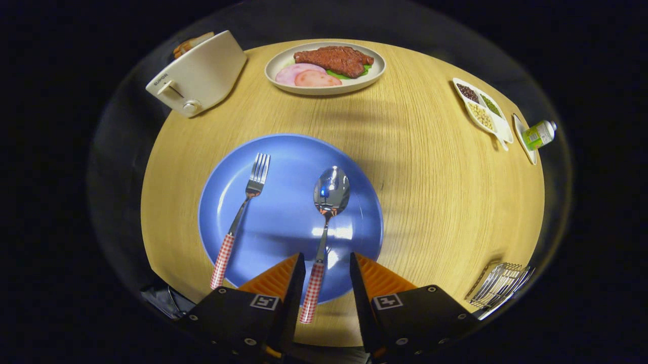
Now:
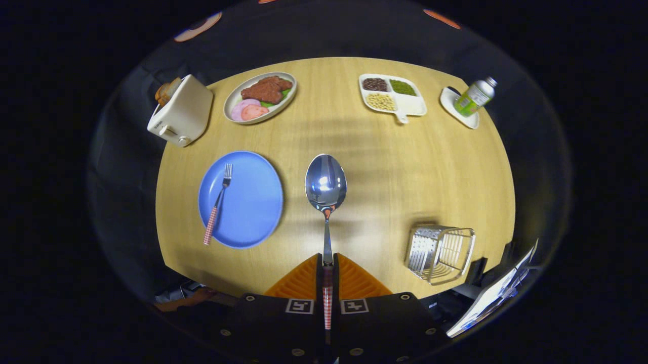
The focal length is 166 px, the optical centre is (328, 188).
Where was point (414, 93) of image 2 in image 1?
[499, 114]
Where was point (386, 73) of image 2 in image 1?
[472, 84]
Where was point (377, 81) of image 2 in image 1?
[468, 90]
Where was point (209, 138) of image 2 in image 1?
[232, 108]
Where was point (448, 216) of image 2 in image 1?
[508, 254]
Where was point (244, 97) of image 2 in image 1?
[298, 60]
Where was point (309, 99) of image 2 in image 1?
[399, 85]
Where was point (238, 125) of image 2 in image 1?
[286, 94]
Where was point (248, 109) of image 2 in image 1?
[307, 75]
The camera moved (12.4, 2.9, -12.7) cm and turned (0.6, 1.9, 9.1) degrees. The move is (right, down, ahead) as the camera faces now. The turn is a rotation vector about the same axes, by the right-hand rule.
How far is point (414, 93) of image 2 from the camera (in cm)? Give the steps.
In image 1: (499, 114)
Lens distortion: too large to triangulate
Depth: about 30.6 cm
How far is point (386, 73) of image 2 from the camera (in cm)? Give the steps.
In image 1: (472, 84)
Lens distortion: too large to triangulate
Depth: about 33.3 cm
